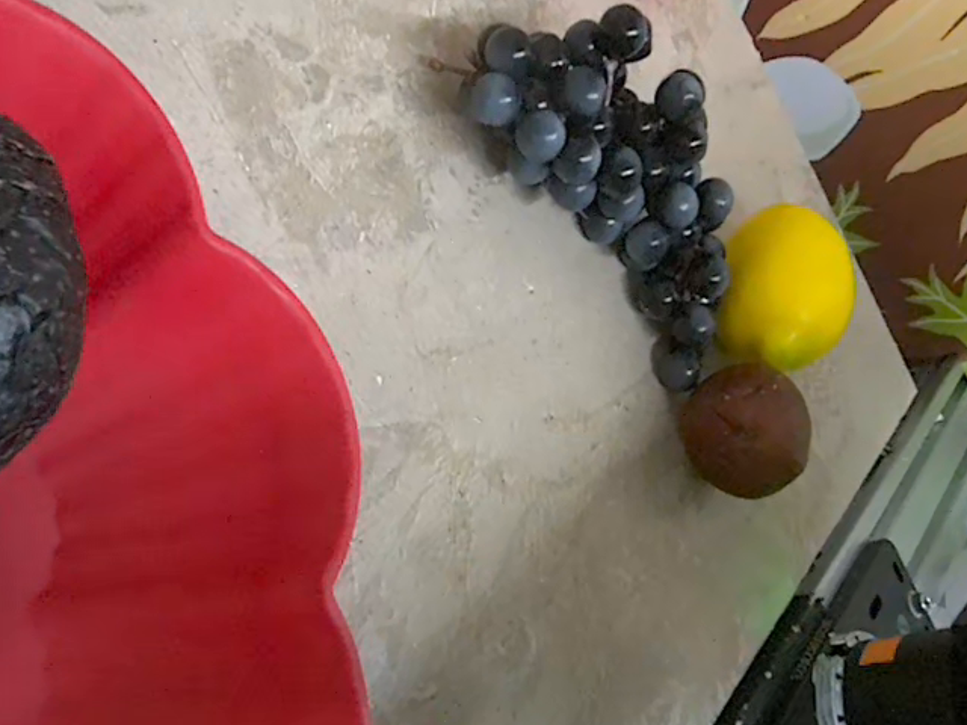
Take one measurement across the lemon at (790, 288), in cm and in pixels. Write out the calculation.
Real span ≈ 5.7 cm
Opposite edges: (731, 280), (856, 297)
Span in pixels = √((856 - 731)² + (297 - 280)²) = 126 px
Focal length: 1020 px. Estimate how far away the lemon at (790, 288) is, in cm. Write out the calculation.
Depth = focal length · real span / span in pixels = 1020 · 5.7 / 126 = 46.1 cm
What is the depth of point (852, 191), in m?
0.689
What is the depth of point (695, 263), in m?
0.441
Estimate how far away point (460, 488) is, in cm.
35.2
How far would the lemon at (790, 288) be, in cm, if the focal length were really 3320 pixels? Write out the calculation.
Depth = focal length · real span / span in pixels = 3320 · 5.7 / 126 = 150.2 cm
